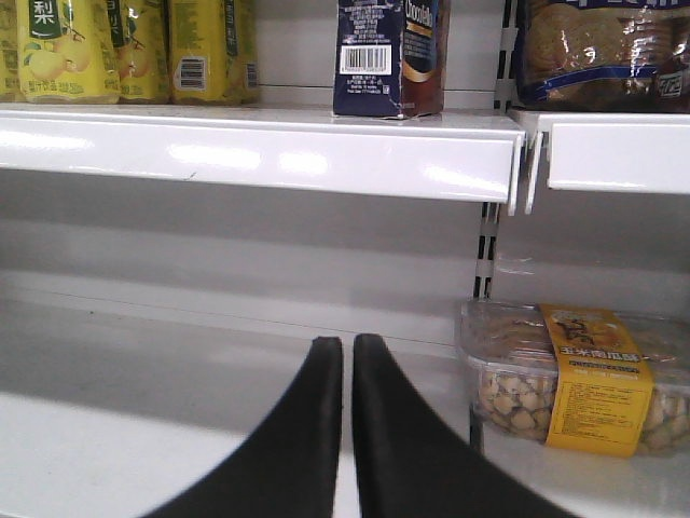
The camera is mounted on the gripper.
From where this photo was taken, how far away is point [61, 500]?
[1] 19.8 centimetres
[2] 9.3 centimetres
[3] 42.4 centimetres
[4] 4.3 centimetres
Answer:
[3] 42.4 centimetres
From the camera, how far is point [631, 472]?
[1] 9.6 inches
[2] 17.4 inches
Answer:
[2] 17.4 inches
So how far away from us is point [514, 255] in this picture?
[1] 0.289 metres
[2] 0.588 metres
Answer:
[2] 0.588 metres
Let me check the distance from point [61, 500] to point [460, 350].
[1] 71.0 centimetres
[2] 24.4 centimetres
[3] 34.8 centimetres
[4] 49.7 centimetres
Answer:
[3] 34.8 centimetres
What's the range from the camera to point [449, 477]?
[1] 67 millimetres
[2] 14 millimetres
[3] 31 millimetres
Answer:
[1] 67 millimetres
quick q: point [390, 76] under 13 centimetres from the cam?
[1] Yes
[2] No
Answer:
[2] No
